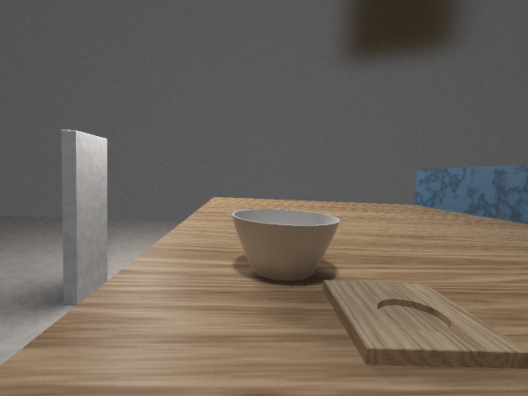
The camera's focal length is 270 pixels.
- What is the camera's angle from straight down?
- 85°
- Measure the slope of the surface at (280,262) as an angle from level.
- 66°
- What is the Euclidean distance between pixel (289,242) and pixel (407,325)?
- 106 mm
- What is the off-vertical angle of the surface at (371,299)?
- 90°
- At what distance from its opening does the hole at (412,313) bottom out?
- 5 mm
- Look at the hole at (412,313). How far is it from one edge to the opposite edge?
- 46 mm
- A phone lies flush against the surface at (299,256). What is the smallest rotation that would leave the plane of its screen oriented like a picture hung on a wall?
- 23°
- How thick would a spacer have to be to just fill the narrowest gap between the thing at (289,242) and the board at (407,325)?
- 22 mm
